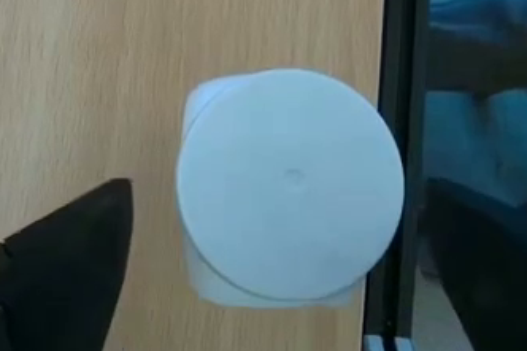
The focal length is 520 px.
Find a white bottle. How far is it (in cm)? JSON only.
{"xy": [289, 186], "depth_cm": 8.5}
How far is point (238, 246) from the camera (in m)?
0.083
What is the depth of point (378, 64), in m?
0.183
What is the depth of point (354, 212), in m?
0.087
